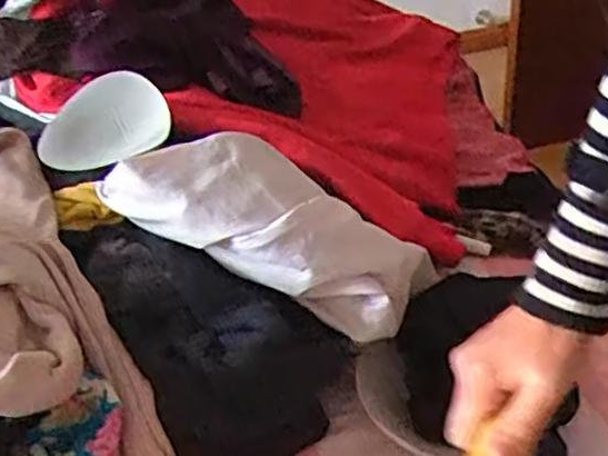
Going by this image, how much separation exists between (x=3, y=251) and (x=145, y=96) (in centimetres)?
26.0

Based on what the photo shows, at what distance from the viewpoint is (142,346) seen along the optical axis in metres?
0.582

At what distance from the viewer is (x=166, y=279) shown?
1.997 ft

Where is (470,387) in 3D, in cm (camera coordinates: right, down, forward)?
(11.0, 10.5, 49.2)

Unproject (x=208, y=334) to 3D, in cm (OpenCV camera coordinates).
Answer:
(-7.6, 8.4, 58.2)

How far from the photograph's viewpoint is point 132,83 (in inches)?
30.70

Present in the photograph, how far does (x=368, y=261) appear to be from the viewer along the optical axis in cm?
62.0

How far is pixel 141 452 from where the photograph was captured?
0.548 meters

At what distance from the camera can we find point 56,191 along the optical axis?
2.308 ft

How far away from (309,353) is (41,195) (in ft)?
0.973

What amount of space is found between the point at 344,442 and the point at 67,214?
32.6 cm

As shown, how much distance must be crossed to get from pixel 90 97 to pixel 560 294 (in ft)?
1.760

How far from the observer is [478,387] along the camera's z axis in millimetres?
488

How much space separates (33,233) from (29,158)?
0.438 ft

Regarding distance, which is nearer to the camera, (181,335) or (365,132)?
(181,335)

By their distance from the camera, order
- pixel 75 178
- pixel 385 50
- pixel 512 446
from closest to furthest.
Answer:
pixel 512 446, pixel 75 178, pixel 385 50

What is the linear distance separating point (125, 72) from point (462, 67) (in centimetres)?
54.2

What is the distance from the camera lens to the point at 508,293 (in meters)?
0.716

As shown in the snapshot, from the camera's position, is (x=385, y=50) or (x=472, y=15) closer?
(x=385, y=50)

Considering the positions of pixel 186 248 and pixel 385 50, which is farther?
pixel 385 50

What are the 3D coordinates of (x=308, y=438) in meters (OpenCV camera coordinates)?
(0.004, 0.180, 0.629)

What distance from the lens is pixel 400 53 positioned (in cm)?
108.4

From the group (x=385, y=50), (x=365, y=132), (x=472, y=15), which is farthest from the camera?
(x=472, y=15)
